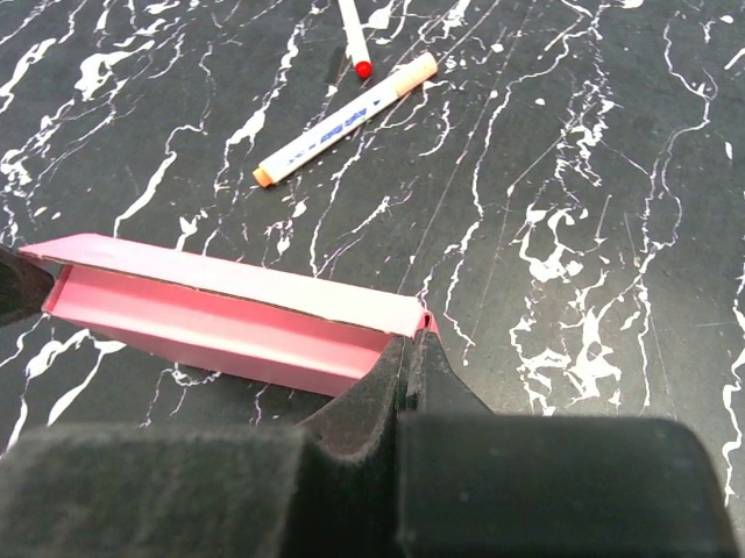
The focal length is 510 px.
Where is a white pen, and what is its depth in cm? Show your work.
Pixel: (324, 134)
Edge pixels: (257, 179), (434, 60)
Size in pixels = √((434 - 257)² + (179 - 60)²) = 213 px
Physical size ≈ 12.1 cm
Depth = focal length · physical size / size in pixels = 510 · 12.1 / 213 = 29.0 cm
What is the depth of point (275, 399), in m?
0.232
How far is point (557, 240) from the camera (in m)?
0.250
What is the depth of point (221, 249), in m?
0.265
